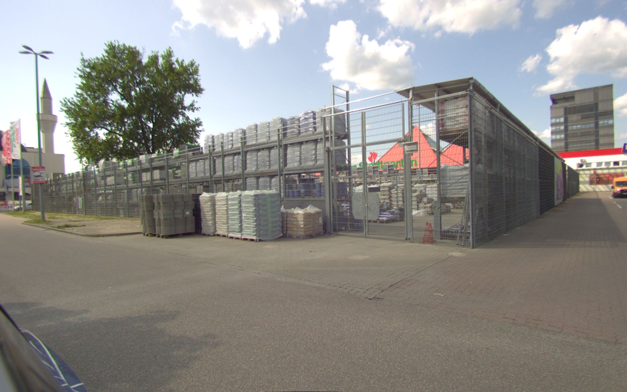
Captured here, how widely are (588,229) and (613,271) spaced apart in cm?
820

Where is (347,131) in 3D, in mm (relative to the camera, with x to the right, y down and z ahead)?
(1344, -2115, 11174)

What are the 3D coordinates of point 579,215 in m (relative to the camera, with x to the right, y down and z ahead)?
(15.74, 1.15, 18.96)

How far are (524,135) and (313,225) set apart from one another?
36.5ft

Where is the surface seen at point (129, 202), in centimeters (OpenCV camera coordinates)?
(-1331, 55, 2415)

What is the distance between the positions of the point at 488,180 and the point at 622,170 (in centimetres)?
7861

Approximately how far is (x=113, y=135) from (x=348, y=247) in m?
47.1

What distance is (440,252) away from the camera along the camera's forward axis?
8093mm

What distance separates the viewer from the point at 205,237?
40.6ft

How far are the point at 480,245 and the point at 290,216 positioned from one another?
5.90 metres

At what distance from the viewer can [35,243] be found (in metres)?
12.8

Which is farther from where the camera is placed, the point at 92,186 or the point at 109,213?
the point at 92,186

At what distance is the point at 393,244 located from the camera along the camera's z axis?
31.1 ft

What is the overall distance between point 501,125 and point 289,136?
8047 mm

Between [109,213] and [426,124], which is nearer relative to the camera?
[426,124]

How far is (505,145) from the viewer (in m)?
11.8

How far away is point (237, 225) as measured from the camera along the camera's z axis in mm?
11282

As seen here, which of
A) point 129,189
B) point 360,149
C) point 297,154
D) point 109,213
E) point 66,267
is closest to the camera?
point 66,267

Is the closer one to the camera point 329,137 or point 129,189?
point 329,137

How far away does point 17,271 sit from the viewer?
24.2 feet

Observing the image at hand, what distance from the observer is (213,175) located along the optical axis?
58.8ft

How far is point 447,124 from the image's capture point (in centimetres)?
1021

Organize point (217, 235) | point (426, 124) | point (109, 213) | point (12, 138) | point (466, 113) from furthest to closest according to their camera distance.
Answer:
point (12, 138), point (109, 213), point (217, 235), point (426, 124), point (466, 113)
